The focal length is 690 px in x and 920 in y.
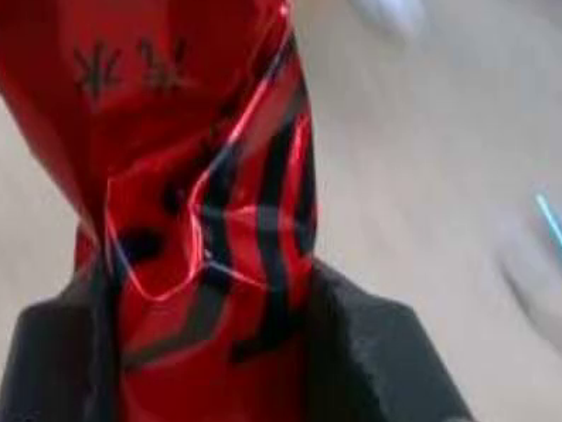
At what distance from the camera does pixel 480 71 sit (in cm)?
212.6

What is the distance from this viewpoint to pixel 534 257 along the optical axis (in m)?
1.351

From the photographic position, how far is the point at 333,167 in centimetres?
133.5

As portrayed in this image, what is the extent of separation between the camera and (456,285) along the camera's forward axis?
117.5 centimetres

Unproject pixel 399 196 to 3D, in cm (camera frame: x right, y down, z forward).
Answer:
(21.0, -1.6, 135.1)

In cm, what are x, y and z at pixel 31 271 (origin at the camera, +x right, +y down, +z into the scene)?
(-31.4, 5.5, 83.1)

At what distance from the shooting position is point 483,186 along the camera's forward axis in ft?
4.965

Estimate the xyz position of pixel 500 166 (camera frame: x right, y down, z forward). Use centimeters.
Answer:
(45.9, -6.5, 162.7)

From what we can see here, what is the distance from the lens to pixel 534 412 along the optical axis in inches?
39.28

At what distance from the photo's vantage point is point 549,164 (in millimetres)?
1740

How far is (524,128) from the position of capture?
1.873m

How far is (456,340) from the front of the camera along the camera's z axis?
1.056 m
